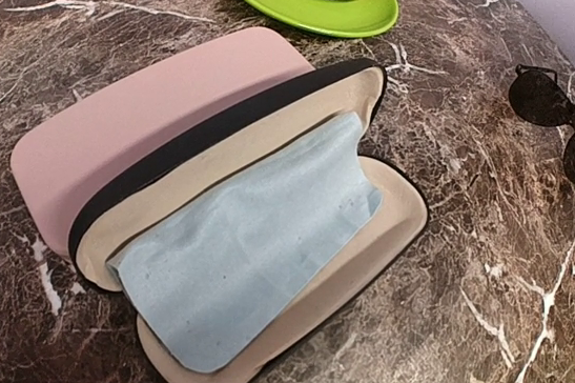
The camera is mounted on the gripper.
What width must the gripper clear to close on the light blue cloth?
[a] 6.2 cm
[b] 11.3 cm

[a]

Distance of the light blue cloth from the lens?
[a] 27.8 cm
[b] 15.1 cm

[b]

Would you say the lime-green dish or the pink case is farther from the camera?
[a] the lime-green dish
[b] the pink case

[a]

